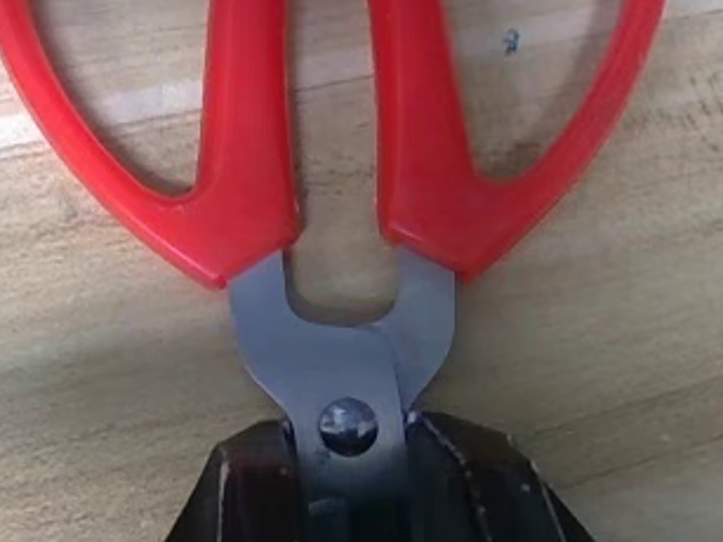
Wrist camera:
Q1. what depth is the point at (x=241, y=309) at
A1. About 10.6cm

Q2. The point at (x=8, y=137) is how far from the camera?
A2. About 12.0cm

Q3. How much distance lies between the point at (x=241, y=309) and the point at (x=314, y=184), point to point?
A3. About 2.2cm

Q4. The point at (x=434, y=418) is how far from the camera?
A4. About 9.8cm

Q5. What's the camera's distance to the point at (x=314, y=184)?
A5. About 11.9cm

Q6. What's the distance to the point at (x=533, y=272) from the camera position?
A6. About 11.8cm

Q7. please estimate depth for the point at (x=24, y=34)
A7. About 11.9cm

